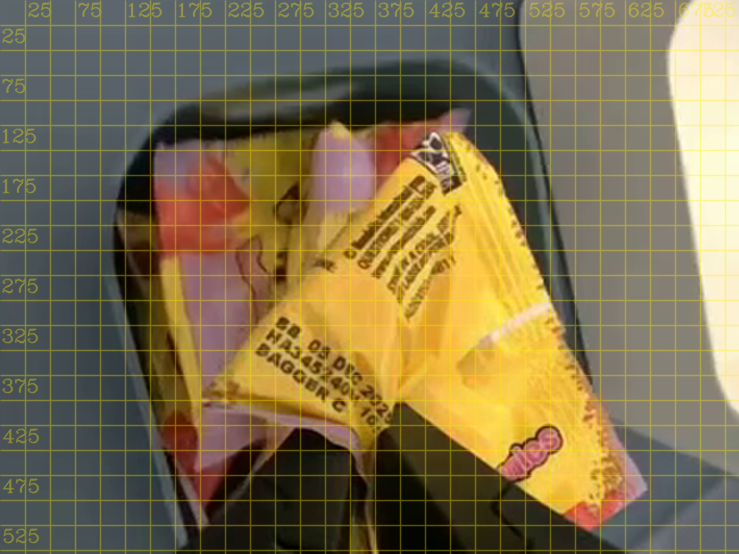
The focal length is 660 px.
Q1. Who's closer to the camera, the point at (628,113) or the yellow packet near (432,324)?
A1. yellow packet near (432,324)

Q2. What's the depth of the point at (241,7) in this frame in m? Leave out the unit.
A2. 0.18

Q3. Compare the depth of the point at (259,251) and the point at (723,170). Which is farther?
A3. point at (723,170)

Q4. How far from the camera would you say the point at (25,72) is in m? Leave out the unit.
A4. 0.16

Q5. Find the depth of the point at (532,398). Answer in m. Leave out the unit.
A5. 0.12

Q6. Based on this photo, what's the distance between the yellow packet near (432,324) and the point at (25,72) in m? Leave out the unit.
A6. 0.12

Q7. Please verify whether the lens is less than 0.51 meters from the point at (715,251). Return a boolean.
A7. true

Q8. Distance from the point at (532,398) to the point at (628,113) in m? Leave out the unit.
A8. 0.12

